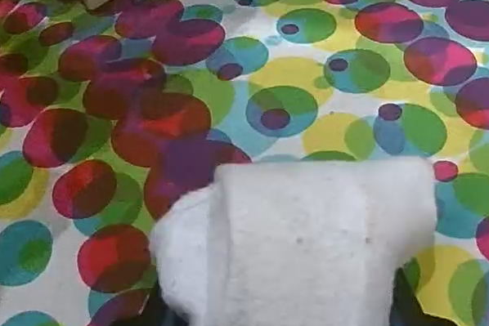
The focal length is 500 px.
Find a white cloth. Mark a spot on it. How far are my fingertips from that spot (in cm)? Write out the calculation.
Where the fingertips would meet: at (281, 280), depth ≈ 12.9 cm
White cloth: at (275, 261), depth ≈ 9.2 cm
Ahead = object depth - fingertip depth = 9.2 - 12.9 = -3.7 cm
Right of the fingertips ≈ -0.1 cm
Down from the fingertips ≈ -1.4 cm
Distance = √(ahead² + right² + down²) = √((-3.7)² + (-0.1)² + (-1.4)²) = 4.0 cm
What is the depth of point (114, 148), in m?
0.17
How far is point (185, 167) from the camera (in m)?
0.16
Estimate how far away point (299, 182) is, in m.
0.10
